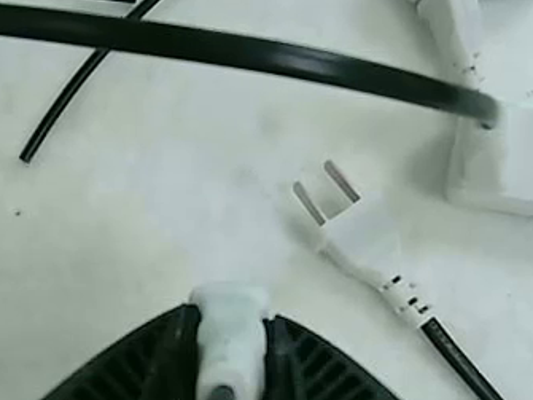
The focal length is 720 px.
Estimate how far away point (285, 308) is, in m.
0.205
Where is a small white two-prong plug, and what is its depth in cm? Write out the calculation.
Pixel: (357, 238)
Edge pixels: (346, 271), (391, 216)
Apparent span = √((391 - 346)² + (271 - 216)²) = 71 px
Actual span ≈ 2.2 cm
Depth = focal length × actual span / apparent span = 720 × 2.2 / 71 = 22.3 cm
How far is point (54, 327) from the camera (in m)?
0.201
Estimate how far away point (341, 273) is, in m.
0.209
